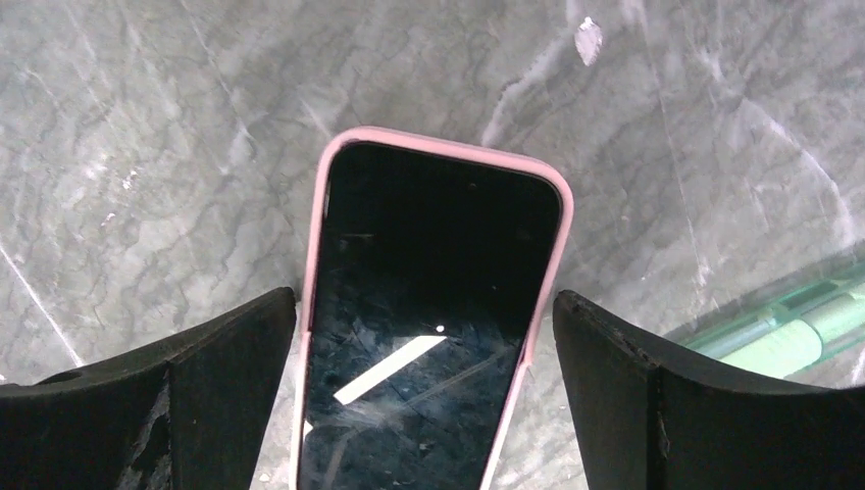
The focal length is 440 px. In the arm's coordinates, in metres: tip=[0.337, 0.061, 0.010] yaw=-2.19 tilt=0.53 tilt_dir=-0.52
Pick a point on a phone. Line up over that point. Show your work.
Phone: at (434, 306)
Where the gripper would land: (423, 298)
Error right in the picture ≈ 0.003 m
Error up in the picture ≈ -0.001 m
Picture right, in the arm's axes = (cos(yaw), sin(yaw)) = (cos(-2.19), sin(-2.19)) = (-0.580, -0.814)
Picture up, in the arm's axes = (-sin(yaw), cos(yaw)) = (0.814, -0.580)
Move = error right × picture right + error up × picture up = 0.003 × (-0.580, -0.814) + (-0.001) × (0.814, -0.580) = (-0.003, -0.002) m
New position = tip + move = (0.337, 0.061) + (-0.003, -0.002) = (0.334, 0.059) m
Distance to move = √((-0.003)² + (-0.002)²) = 0.004 m
Lined up already (within 0.02 m)? 0.004 < 0.02, so yes
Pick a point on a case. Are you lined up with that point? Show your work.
Case: at (310, 265)
Where the gripper would land: (423, 298)
Error right in the picture ≈ -0.036 m
Error up in the picture ≈ 0.012 m
Picture right, in the arm's axes = (cos(yaw), sin(yaw)) = (cos(-2.19), sin(-2.19)) = (-0.580, -0.814)
Picture up, in the arm's axes = (-sin(yaw), cos(yaw)) = (0.814, -0.580)
Move = error right × picture right + error up × picture up = -0.036 × (-0.580, -0.814) + 0.012 × (0.814, -0.580) = (0.031, 0.022) m
New position = tip + move = (0.337, 0.061) + (0.031, 0.022) = (0.368, 0.083) m
Distance to move = √(0.031² + 0.022²) = 0.038 m
Lined up (within 0.02 m)? 0.038 ≥ 0.02, so no
